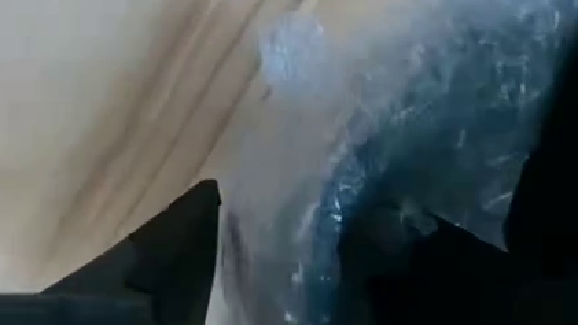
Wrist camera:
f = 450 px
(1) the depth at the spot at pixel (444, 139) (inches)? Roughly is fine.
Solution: 4 inches
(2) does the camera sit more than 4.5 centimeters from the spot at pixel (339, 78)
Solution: yes
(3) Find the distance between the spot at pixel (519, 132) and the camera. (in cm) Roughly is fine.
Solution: 10 centimeters
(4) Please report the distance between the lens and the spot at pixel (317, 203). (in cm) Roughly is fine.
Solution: 9 centimeters
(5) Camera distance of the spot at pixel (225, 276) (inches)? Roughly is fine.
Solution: 4 inches
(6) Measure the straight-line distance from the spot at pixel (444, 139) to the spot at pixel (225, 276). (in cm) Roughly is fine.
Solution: 6 centimeters
